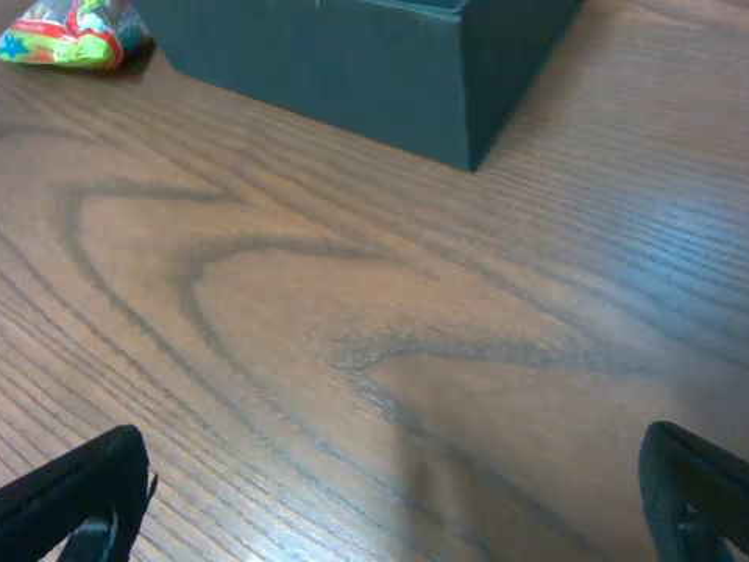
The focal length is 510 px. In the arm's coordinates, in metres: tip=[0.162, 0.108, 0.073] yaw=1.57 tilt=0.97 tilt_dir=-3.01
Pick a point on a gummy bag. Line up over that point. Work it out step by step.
Gummy bag: at (80, 33)
Spot straight below the gripper: (436, 511)
Offset right in the picture ≈ -0.201 m
Offset up in the picture ≈ 0.263 m
Picture right, in the arm's axes = (cos(yaw), sin(yaw)) = (cos(1.57), sin(1.57)) = (0.001, 1.000)
Picture up, in the arm's axes = (-sin(yaw), cos(yaw)) = (-1.000, 0.001)
Move = offset right * picture right + offset up * picture up = -0.201 * (0.001, 1.000) + 0.263 * (-1.000, 0.001) = (-0.263, -0.201) m
New position = tip + move = (0.162, 0.108) + (-0.263, -0.201) = (-0.101, -0.093) m
Distance to move = sqrt((-0.263)^2 + (-0.201)^2) = 0.331 m
Lined up before the move (within 0.02 m)? 0.331 >= 0.02, so no
